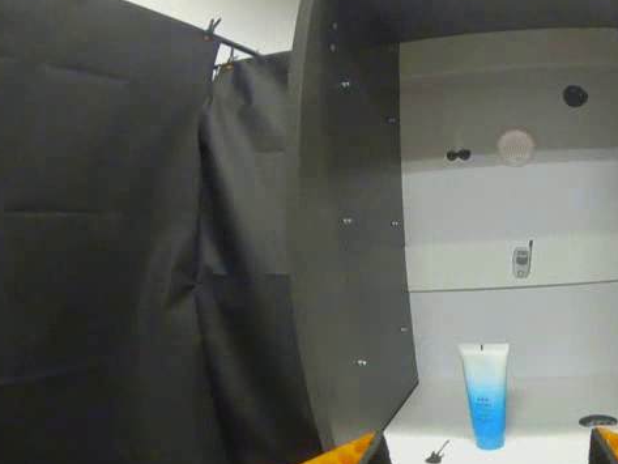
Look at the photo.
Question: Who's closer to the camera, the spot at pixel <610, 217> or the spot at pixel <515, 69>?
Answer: spot at pixel <610, 217>

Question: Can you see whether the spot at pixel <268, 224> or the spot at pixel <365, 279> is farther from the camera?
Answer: spot at pixel <268, 224>

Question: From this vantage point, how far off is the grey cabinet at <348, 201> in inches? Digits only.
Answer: 17.6

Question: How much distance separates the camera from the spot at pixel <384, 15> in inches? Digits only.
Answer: 19.4

